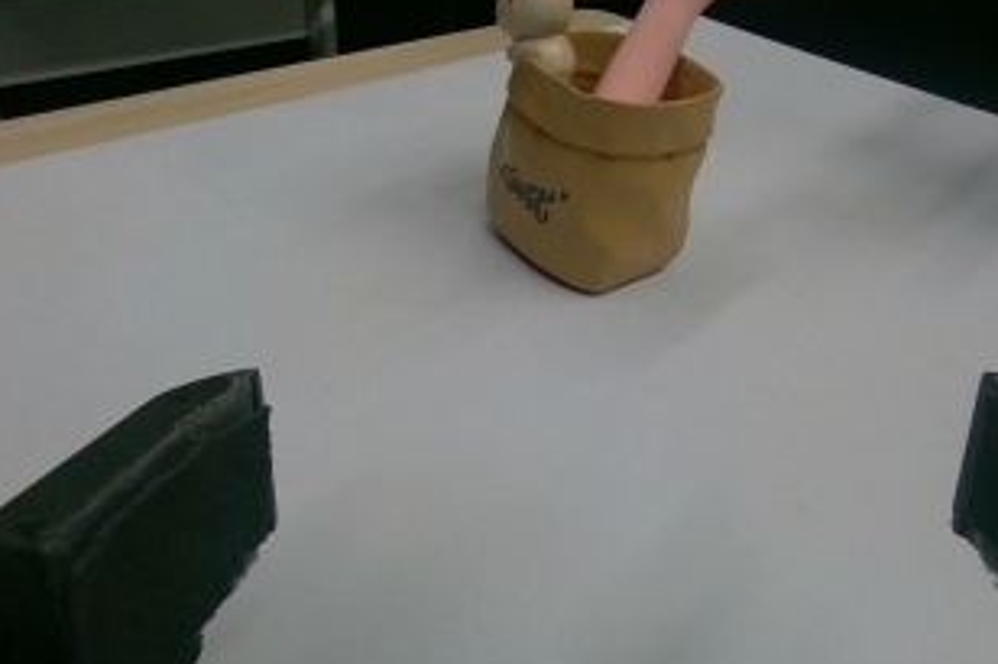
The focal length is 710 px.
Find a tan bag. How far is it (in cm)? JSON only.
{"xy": [594, 160], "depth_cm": 24.0}
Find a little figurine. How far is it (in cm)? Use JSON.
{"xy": [533, 8], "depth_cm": 24.0}
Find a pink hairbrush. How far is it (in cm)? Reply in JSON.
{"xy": [672, 14], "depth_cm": 25.7}
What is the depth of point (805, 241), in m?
0.336
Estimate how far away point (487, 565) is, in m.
0.182
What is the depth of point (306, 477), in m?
0.196
